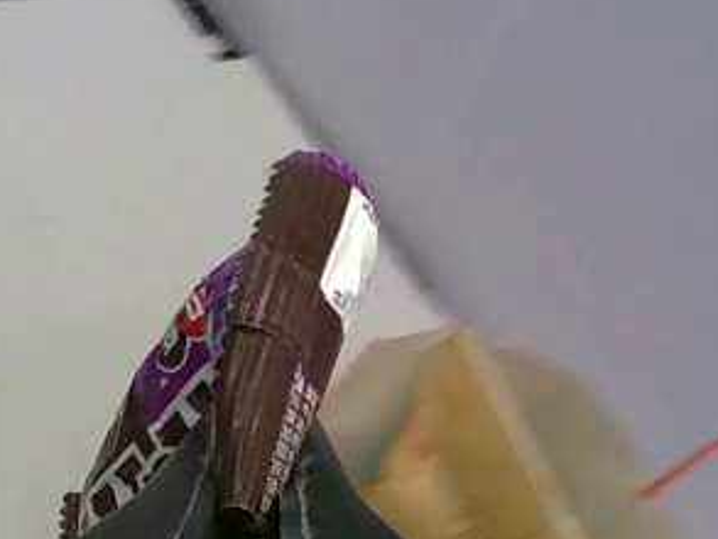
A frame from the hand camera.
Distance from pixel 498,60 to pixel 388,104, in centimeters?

~13.8 centimeters.

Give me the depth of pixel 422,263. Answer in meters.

~0.840 meters.

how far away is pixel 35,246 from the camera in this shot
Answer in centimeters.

~70.5 centimeters.

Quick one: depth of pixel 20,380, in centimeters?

~63.2 centimeters.

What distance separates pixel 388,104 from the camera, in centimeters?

~85.3 centimeters.

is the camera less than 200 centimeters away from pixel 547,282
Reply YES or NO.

YES.

